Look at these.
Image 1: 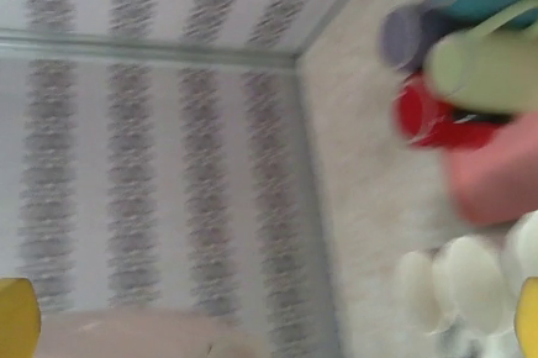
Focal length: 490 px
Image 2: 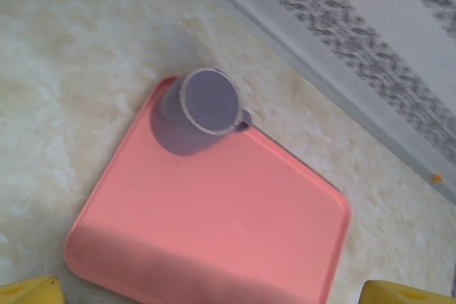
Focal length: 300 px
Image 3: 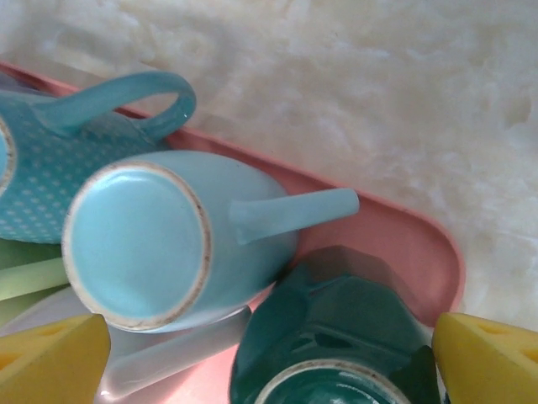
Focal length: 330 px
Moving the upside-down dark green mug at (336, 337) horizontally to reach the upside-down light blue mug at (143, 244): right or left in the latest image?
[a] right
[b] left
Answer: b
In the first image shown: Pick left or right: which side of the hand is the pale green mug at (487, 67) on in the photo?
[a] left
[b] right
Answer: b
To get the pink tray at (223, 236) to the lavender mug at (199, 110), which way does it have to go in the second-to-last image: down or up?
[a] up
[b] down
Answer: a
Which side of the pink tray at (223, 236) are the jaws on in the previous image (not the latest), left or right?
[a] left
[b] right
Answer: a
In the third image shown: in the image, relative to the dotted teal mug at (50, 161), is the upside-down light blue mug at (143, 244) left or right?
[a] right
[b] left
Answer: a
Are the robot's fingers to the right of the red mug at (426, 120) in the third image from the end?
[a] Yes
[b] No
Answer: b
